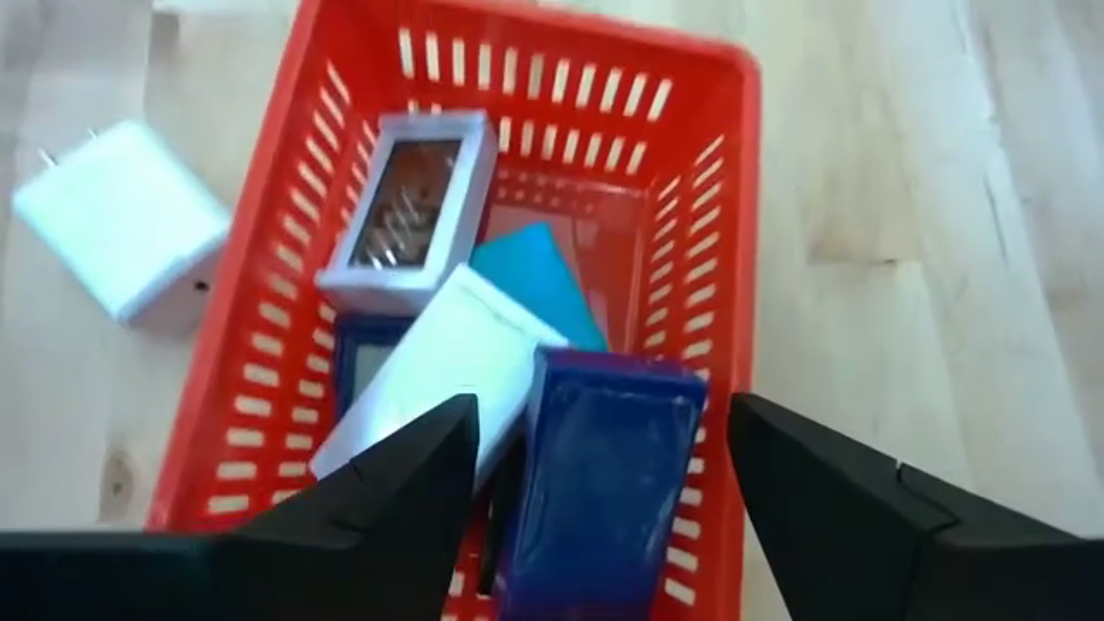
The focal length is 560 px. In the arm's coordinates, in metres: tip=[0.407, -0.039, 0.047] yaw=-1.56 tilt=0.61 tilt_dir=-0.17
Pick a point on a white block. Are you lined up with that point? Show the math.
White block: at (439, 361)
Going straight down, the gripper lands at: (608, 412)
Error right in the picture ≈ -0.035 m
Error up in the picture ≈ 0.013 m
Picture right, in the arm's axes = (cos(yaw), sin(yaw)) = (cos(-1.56), sin(-1.56)) = (0.011, -1.000)
Picture up, in the arm's axes = (-sin(yaw), cos(yaw)) = (1.000, 0.011)
Move = error right × picture right + error up × picture up = -0.035 × (0.011, -1.000) + 0.013 × (1.000, 0.011) = (0.013, 0.035) m
Target = tip + move = (0.407, -0.039) + (0.013, 0.035) = (0.420, -0.004) m
Length of the move = √(0.013² + 0.035²) = 0.037 m
Lined up (within 0.02 m)? 0.037 ≥ 0.02, so no
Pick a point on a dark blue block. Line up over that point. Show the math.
Dark blue block: at (594, 466)
Going straight down, the gripper lands at: (608, 412)
Error right in the picture ≈ -0.002 m
Error up in the picture ≈ -0.010 m
Picture right, in the arm's axes = (cos(yaw), sin(yaw)) = (cos(-1.56), sin(-1.56)) = (0.011, -1.000)
Picture up, in the arm's axes = (-sin(yaw), cos(yaw)) = (1.000, 0.011)
Move = error right × picture right + error up × picture up = -0.002 × (0.011, -1.000) + (-0.010) × (1.000, 0.011) = (-0.010, 0.002) m
Target = tip + move = (0.407, -0.039) + (-0.010, 0.002) = (0.397, -0.037) m
Length of the move = √((-0.010)² + 0.002²) = 0.010 m
Lined up before the move (within 0.02 m)? 0.010 < 0.02, so yes
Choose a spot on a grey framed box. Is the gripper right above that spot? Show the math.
Grey framed box: at (411, 206)
Going straight down, the gripper lands at: (608, 412)
Error right in the picture ≈ -0.045 m
Error up in the picture ≈ 0.058 m
Picture right, in the arm's axes = (cos(yaw), sin(yaw)) = (cos(-1.56), sin(-1.56)) = (0.011, -1.000)
Picture up, in the arm's axes = (-sin(yaw), cos(yaw)) = (1.000, 0.011)
Move = error right × picture right + error up × picture up = -0.045 × (0.011, -1.000) + 0.058 × (1.000, 0.011) = (0.058, 0.046) m
Target = tip + move = (0.407, -0.039) + (0.058, 0.046) = (0.465, 0.007) m
Length of the move = √(0.058² + 0.046²) = 0.074 m
Lined up (within 0.02 m)? 0.074 ≥ 0.02, so no
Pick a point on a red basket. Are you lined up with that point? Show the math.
Red basket: at (725, 259)
Going straight down, the gripper lands at: (608, 412)
Error right in the picture ≈ 0.031 m
Error up in the picture ≈ 0.037 m
Picture right, in the arm's axes = (cos(yaw), sin(yaw)) = (cos(-1.56), sin(-1.56)) = (0.011, -1.000)
Picture up, in the arm's axes = (-sin(yaw), cos(yaw)) = (1.000, 0.011)
Move = error right × picture right + error up × picture up = 0.031 × (0.011, -1.000) + 0.037 × (1.000, 0.011) = (0.037, -0.031) m
Target = tip + move = (0.407, -0.039) + (0.037, -0.031) = (0.444, -0.070) m
Length of the move = √(0.037² + (-0.031)²) = 0.048 m
Lined up (within 0.02 m)? 0.048 ≥ 0.02, so no
